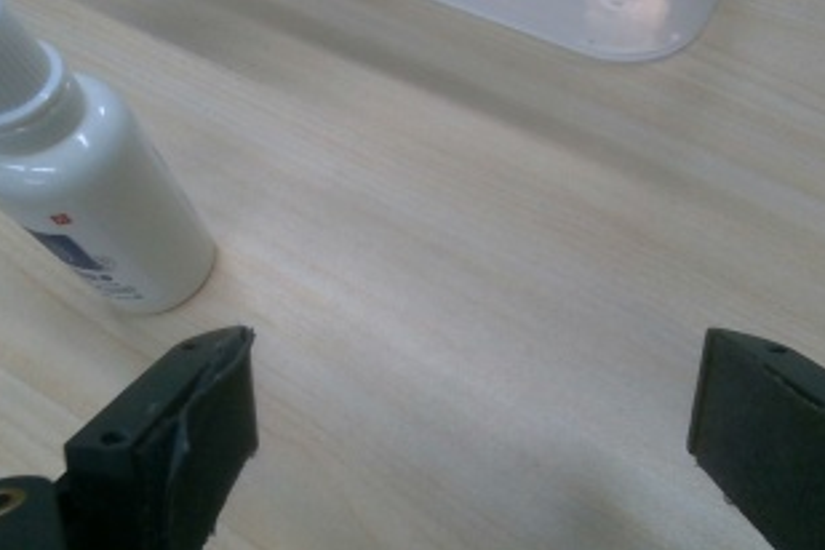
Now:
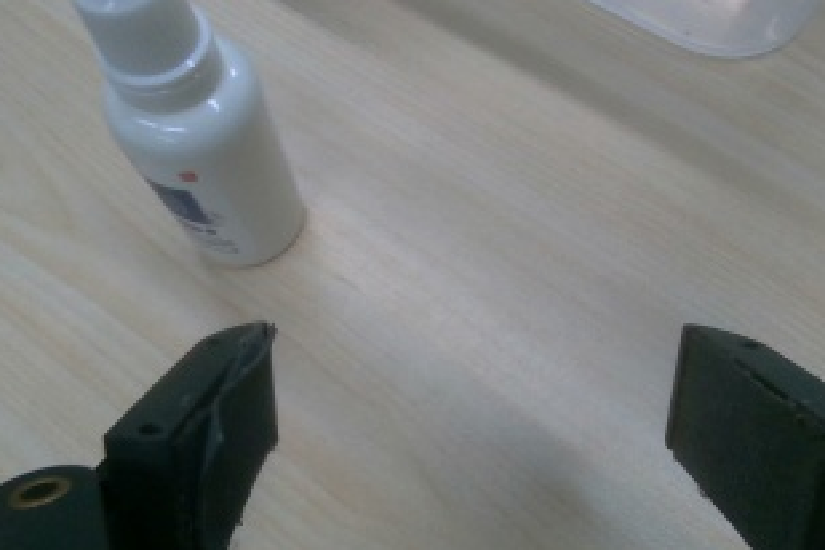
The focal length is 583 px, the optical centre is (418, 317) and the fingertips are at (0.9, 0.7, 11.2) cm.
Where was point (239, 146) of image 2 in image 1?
[115, 182]
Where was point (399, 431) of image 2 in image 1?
[323, 468]
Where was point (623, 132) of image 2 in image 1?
[535, 141]
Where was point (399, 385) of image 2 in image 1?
[320, 421]
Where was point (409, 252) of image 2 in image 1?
[326, 282]
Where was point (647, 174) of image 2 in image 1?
[564, 181]
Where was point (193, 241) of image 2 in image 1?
[96, 292]
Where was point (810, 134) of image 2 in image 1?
[724, 127]
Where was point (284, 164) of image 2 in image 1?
[180, 201]
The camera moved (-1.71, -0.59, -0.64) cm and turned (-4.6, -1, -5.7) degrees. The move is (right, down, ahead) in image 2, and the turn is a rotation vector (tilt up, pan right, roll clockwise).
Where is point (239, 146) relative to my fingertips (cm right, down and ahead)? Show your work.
Match in image 1: (115, 182)
Lens distortion: small
Corrected for the turn = (115, 182) rotated by (4.6, 1, 5.7) degrees = (138, 103)
Parallax in x = 138 - 239 = -101 px
Pixels from centre = 138 - 418 = -280 px
Depth = (focal length · move right - pixels from centre · move ahead) / parallax = (583 · (-1.71) - (-280) · (-0.64)) / (-101) = (-996.93 - 179.2) / (-101) = -1176.13 / (-101) = 11.6 cm
Right of the camera = (x - centre x) · depth / focal length = (239 - 418) · 11.6 / 583 = -3.6 cm
Down from the camera = (y - centre y) · depth / focal length = (146 - 317) · 11.6 / 583 = -3.4 cm
From the fingertips = (right, down, depth) - fingertips = (-3.6, -3.4, 11.6) - (0.9, 0.7, 11.2) = (-4.5, -4.1, 0.4) cm
Between the fingers? no
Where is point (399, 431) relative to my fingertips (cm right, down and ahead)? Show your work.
Match in image 1: (323, 468)
Lens distortion: small
Corrected for the turn = (323, 468) rotated by (4.6, 1, 5.7) degrees = (323, 409)
Parallax in x = 323 - 399 = -76 px
Pixels from centre = 323 - 418 = -95 px
Depth = (focal length · move right - pixels from centre · move ahead) / parallax = (583 · (-1.71) - (-95) · (-0.64)) / (-76) = (-996.93 - 60.8) / (-76) = -1057.73 / (-76) = 13.9 cm
Right of the camera = (x - centre x) · depth / focal length = (399 - 418) · 13.9 / 583 = -0.5 cm
Down from the camera = (y - centre y) · depth / focal length = (431 - 317) · 13.9 / 583 = 2.7 cm
From the fingertips = (right, down, depth) - fingertips = (-0.5, 2.7, 13.9) - (0.9, 0.7, 11.2) = (-1.4, 2.0, 2.7) cm
Between the fingers? no
